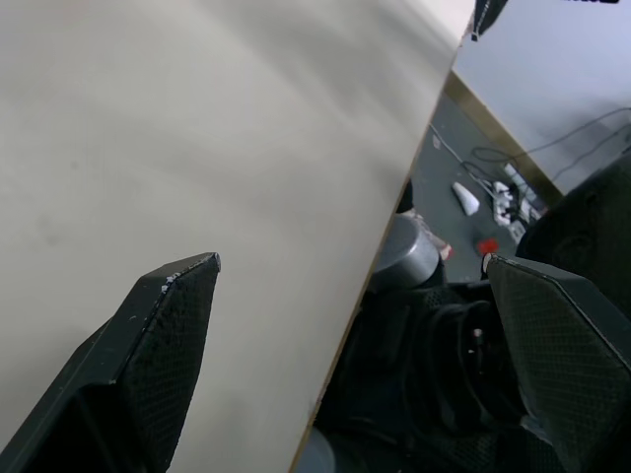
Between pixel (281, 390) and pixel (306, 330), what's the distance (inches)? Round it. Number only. 1
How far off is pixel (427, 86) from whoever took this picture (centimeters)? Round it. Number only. 35
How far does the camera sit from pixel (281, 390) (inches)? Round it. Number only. 6
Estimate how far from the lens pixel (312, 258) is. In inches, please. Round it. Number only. 7
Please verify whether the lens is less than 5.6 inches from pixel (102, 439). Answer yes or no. Yes
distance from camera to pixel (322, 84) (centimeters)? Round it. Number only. 25
